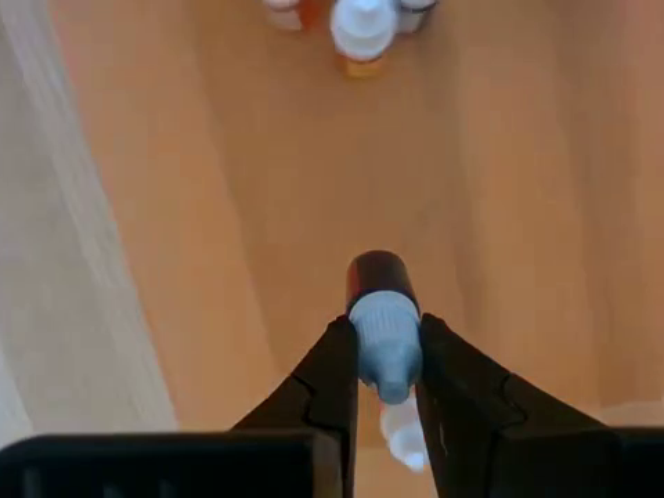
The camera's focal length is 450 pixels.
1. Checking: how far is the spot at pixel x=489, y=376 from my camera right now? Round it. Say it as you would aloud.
Seven centimetres
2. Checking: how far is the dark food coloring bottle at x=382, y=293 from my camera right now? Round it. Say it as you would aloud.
Ten centimetres
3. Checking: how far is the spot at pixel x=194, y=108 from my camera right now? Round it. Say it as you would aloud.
Sixteen centimetres
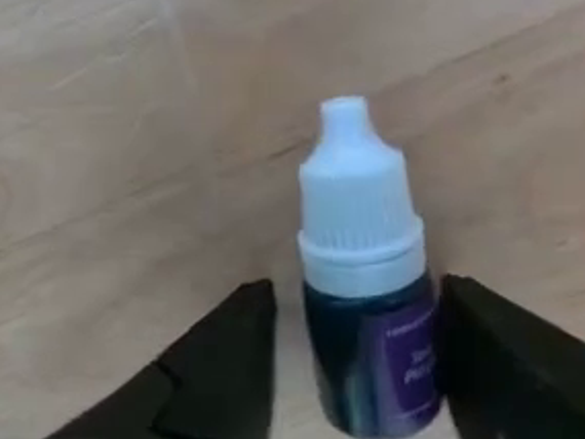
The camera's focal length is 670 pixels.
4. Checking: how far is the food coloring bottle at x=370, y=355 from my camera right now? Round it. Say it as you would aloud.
Ten centimetres
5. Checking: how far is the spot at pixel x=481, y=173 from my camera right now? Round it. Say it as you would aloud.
Eleven centimetres
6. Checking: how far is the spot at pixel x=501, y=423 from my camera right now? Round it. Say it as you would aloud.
Eight centimetres
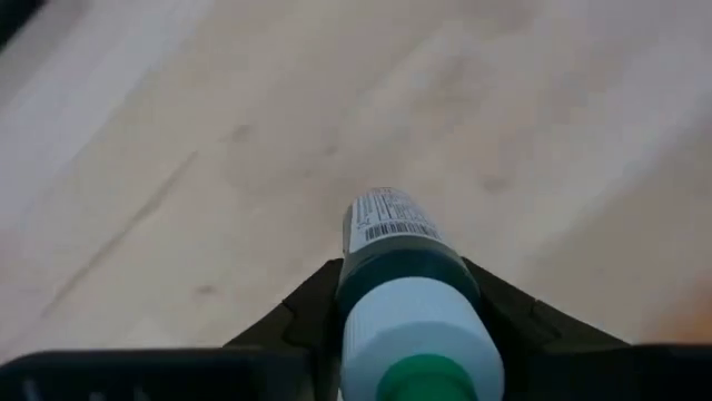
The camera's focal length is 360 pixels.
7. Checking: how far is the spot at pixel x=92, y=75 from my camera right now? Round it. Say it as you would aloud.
Twenty centimetres
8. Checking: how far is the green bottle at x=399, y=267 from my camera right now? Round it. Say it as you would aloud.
Eight centimetres
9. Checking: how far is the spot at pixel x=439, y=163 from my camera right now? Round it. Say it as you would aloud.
Twenty centimetres
